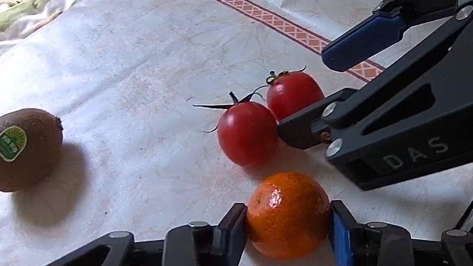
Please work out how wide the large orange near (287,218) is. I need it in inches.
approx. 1.2in

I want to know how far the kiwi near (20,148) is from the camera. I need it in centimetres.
approx. 16.7cm

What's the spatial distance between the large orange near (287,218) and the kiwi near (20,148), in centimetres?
approx. 16.0cm

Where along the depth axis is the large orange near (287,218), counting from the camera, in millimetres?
approx. 129mm

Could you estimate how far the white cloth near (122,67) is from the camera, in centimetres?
approx. 25.6cm

